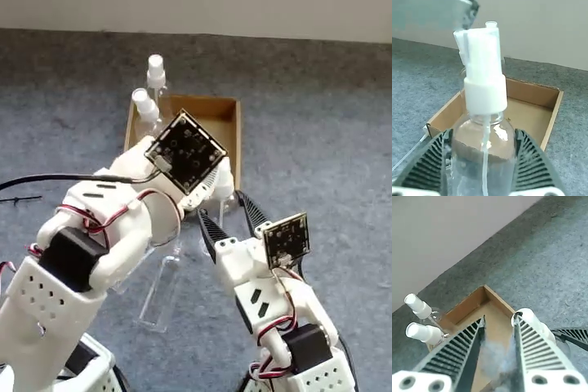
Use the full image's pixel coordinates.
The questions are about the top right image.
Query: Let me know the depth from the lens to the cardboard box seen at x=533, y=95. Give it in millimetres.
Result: Close to 330 mm.
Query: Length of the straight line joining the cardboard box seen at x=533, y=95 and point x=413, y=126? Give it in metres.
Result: That's roughly 0.208 m.
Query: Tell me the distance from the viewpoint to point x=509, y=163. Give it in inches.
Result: Close to 4.3 in.
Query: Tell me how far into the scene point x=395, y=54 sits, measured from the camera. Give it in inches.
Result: Close to 21.0 in.
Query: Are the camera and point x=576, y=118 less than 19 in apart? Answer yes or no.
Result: yes
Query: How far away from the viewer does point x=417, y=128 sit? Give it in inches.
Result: It's 12.0 in away.
